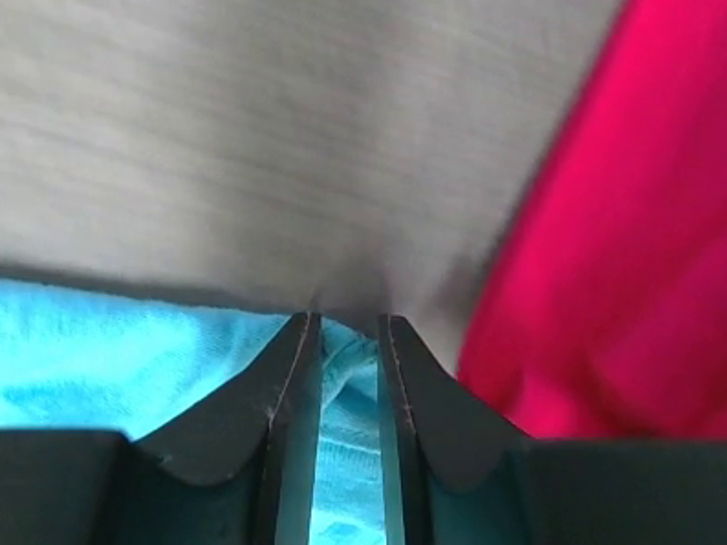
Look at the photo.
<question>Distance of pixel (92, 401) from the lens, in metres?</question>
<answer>0.15</answer>
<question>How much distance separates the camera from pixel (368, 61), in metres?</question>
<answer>0.14</answer>
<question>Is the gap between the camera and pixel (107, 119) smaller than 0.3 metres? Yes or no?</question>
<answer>yes</answer>
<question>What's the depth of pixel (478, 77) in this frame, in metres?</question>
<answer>0.14</answer>
